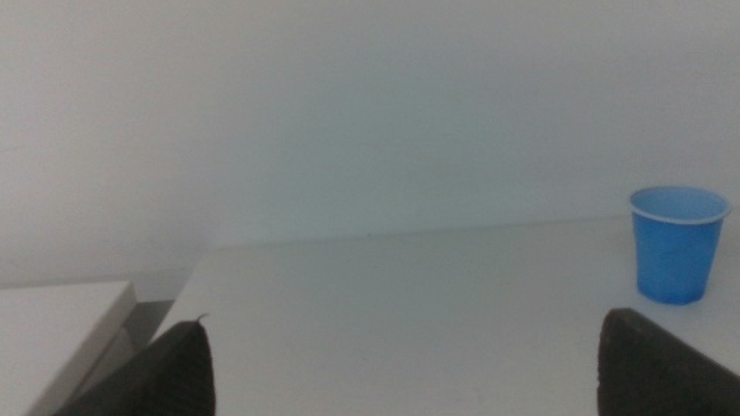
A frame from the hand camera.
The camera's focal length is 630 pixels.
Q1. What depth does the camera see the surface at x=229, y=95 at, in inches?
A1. 24.1

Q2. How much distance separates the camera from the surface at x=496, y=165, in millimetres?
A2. 635

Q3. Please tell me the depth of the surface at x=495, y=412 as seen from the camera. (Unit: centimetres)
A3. 39.6

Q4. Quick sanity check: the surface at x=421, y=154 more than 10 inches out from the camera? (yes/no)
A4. yes

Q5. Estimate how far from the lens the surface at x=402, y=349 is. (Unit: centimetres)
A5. 47.1

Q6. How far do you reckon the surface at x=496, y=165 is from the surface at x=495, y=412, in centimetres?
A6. 29.7

